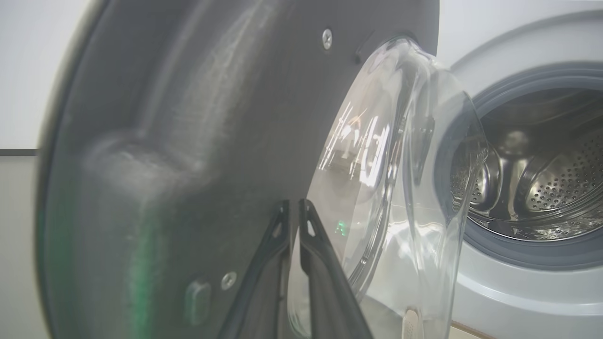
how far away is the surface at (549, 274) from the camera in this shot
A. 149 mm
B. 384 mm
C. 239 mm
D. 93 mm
B.

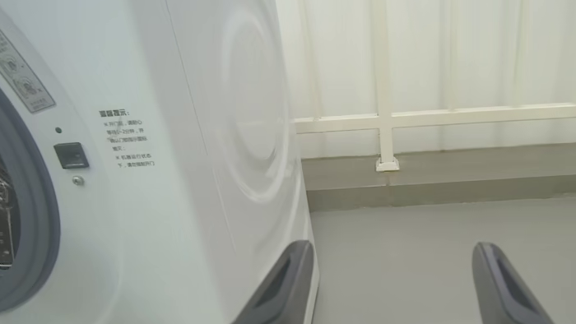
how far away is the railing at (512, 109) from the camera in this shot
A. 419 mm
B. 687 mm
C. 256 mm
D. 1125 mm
D.

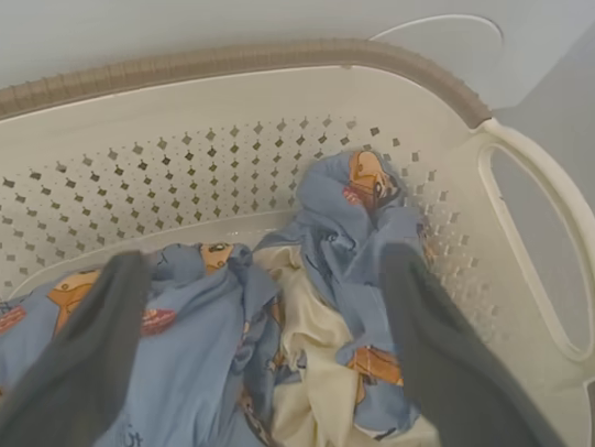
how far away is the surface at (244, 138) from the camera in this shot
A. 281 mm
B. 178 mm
A.

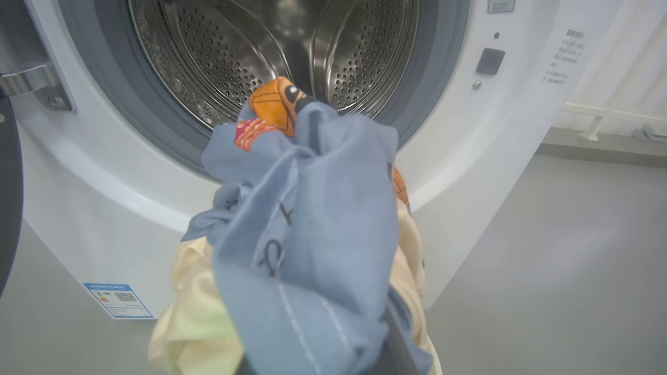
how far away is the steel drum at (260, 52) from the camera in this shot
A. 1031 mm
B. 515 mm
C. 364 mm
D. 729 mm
B.

